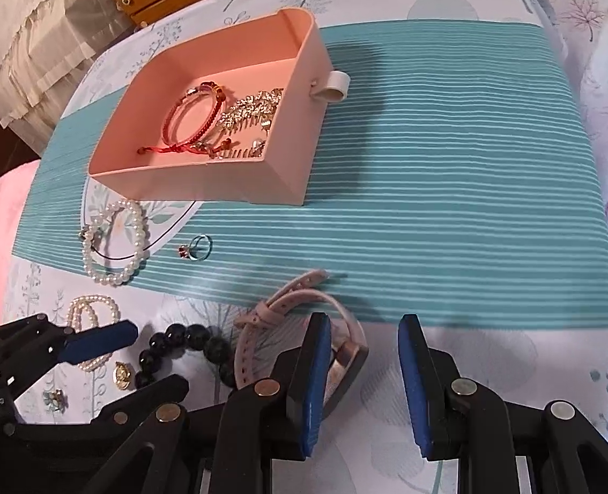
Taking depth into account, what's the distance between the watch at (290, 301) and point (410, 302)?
2.3 inches.

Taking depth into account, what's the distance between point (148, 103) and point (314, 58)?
6.7 inches.

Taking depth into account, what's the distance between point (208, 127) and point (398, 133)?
5.5 inches.

